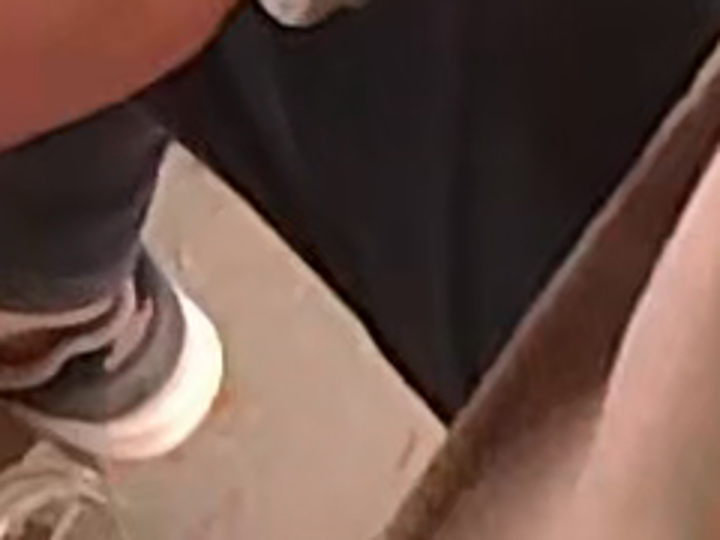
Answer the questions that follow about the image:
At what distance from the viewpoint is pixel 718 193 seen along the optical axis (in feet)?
1.291

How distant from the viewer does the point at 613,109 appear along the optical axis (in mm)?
475

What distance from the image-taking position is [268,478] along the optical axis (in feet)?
3.267

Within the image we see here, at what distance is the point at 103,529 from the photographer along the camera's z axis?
0.238 metres

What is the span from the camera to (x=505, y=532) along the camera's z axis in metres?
0.422

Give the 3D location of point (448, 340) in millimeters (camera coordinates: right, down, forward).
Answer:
(21, 17, 496)

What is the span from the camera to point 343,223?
48.1 centimetres

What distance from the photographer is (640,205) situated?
42.7 centimetres

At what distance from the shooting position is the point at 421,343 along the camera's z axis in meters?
0.502

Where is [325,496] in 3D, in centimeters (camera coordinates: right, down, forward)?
(-1.7, 10.8, 100.0)

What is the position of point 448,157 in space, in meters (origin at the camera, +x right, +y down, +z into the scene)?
(0.020, -0.026, 0.476)

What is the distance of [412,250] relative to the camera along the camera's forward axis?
484 millimetres
